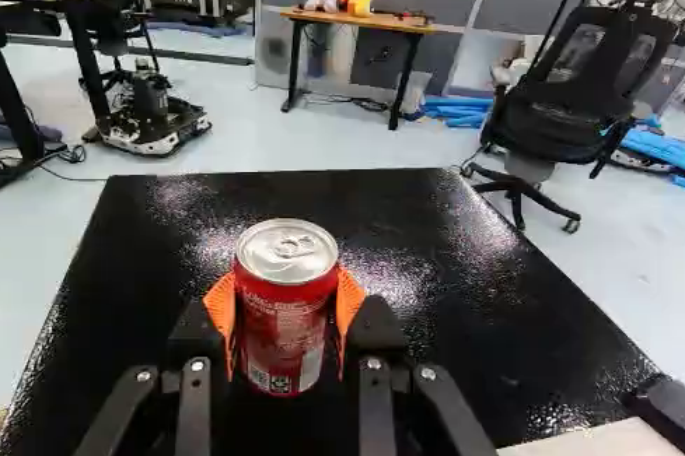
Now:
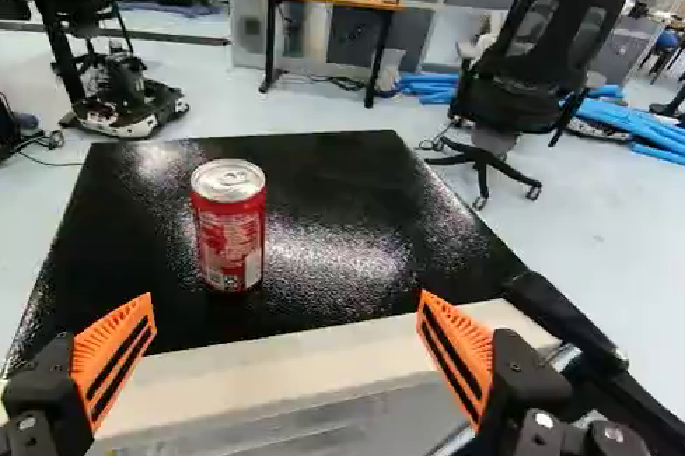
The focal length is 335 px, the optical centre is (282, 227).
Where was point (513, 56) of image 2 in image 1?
[553, 83]
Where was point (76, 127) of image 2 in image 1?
[98, 143]
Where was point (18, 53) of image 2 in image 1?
[46, 68]
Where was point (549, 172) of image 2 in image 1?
[587, 204]
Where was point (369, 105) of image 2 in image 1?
[393, 128]
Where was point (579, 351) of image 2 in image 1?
out of view
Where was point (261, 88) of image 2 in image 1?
[283, 108]
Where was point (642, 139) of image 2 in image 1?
[683, 171]
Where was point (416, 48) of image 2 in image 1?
[444, 71]
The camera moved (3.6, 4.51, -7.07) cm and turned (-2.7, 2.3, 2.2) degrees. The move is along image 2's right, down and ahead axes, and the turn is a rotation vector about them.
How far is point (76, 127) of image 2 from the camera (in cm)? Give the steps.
Match in image 1: (98, 143)
Lens distortion: small
With the camera's turn undone = (98, 143) rotated by (2.7, -2.3, -2.2) degrees = (74, 131)
Disparity in y = 131 - 127 = 4 px, too small to triangulate
Depth: about 211.3 cm
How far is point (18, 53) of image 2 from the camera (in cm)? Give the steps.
Match in image 1: (46, 68)
Lens distortion: small
With the camera's turn undone = (46, 68) rotated by (2.7, -2.3, -2.2) degrees = (13, 53)
Disparity in x = 13 - 18 = -5 px, too small to triangulate
Depth: about 312.5 cm
